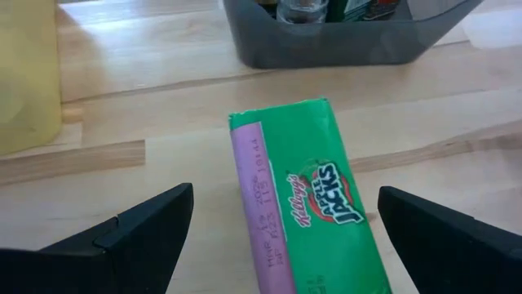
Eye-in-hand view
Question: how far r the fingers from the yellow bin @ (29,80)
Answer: Approximately 8.8 in.

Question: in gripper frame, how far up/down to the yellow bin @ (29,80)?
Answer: Up 1.5 in.

